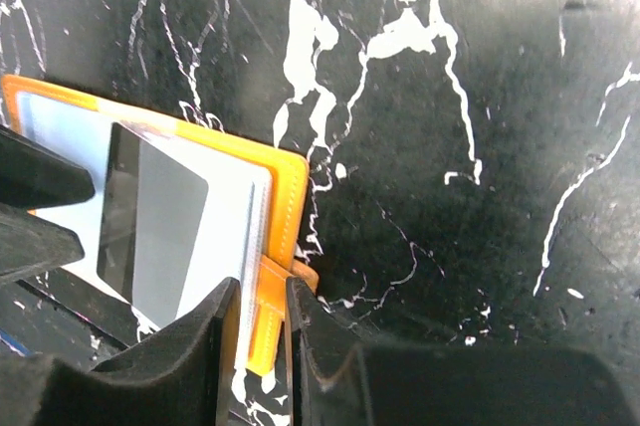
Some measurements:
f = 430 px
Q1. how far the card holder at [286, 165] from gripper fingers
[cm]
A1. 4.4 centimeters, roughly.

